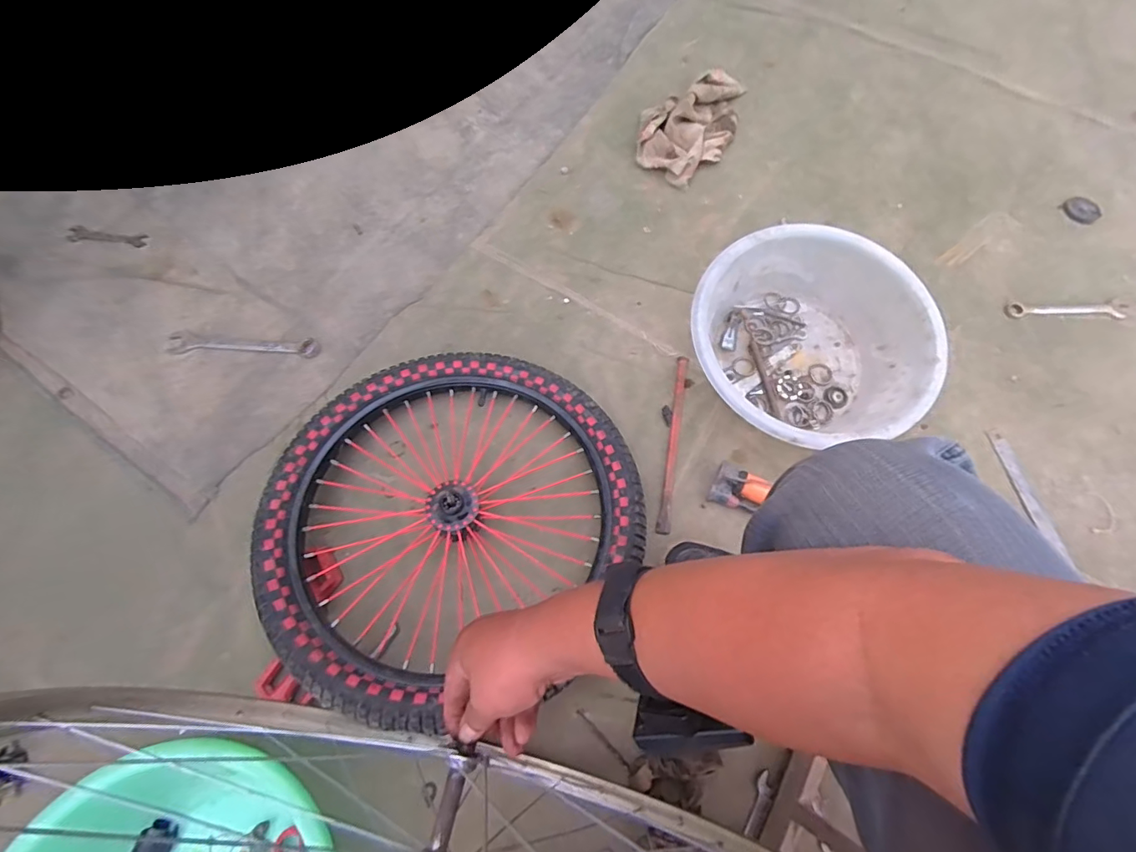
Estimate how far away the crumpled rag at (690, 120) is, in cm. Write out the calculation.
Opposite edges: (639, 166), (745, 88)
True span across the view: about 24.6 cm
Span in the image = sqrt((745 - 639)^2 + (166 - 88)^2) = 132 px
Focal length: about 500 px
Depth = focal length * true span / span in the image = 500 * 24.6 / 132 = 93.2 cm
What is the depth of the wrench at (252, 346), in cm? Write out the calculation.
Opposite edges: (168, 343), (320, 348)
True span across the view: about 24.3 cm
Span in the image = sqrt((320 - 168)^2 + (348 - 343)^2) = 152 px
Depth = focal length * true span / span in the image = 500 * 24.3 / 152 = 79.9 cm
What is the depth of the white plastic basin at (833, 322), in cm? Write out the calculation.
Opposite edges: (690, 335), (947, 335)
True span across the view: about 38.6 cm
Span in the image = 947 - 690 = 257 px
Depth = focal length * true span / span in the image = 500 * 38.6 / 257 = 75.1 cm
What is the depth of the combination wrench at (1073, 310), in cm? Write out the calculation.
Opposite edges: (1004, 309), (1127, 311)
True span across the view: about 20.0 cm
Span in the image = sqrt((1127 - 1004)^2 + (311 - 309)^2) = 123 px
Depth = focal length * true span / span in the image = 500 * 20.0 / 123 = 81.3 cm
